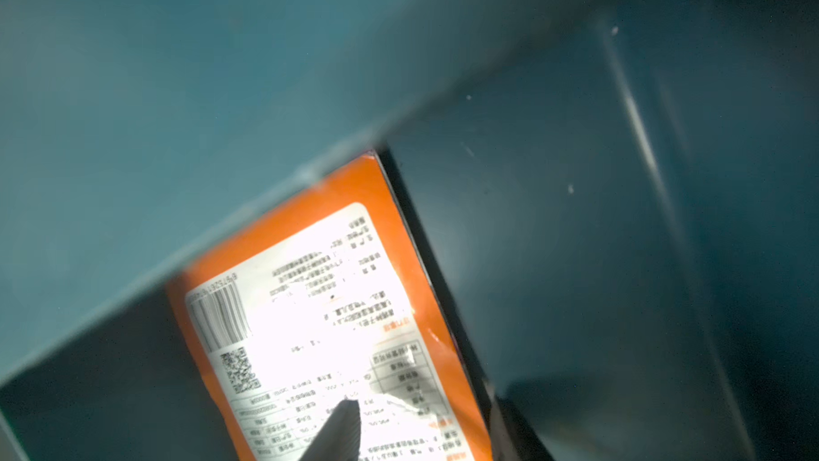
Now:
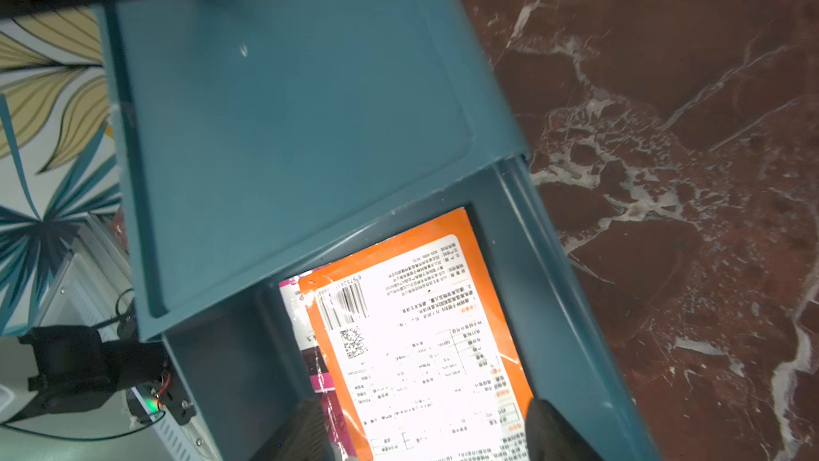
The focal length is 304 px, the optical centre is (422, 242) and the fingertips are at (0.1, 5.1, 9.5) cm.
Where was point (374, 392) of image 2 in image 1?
[274, 441]
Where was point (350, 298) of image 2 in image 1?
[226, 307]
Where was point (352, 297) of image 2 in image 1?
[229, 306]
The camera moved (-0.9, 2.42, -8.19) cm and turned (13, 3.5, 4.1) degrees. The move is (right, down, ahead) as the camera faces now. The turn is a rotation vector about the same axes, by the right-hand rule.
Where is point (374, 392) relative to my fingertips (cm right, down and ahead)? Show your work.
In image 1: (274, 441)
Lens distortion: small
Corrected for the turn = (274, 441) rotated by (-13, -3.5, -4.1) degrees = (236, 585)
Disparity in y = 585 - 392 = 193 px
Pixels from centre = 585 - 242 = 343 px
Depth = (focal length * move down - pixels from centre * move ahead) / disparity = (304 * 2.42 - 343 * (-8.19)) / 193 = (735.68 - (-2809.17)) / 193 = 3544.85 / 193 = 18.4 cm
Right of the camera ≈ -2.9 cm
Down from the camera ≈ 8.5 cm
Offset = (right, down, depth) - fingertips = (-2.9, 8.5, 18.4) - (0.1, 5.1, 9.5) = (-3.0, 3.4, 8.9) cm
Between the fingers? no
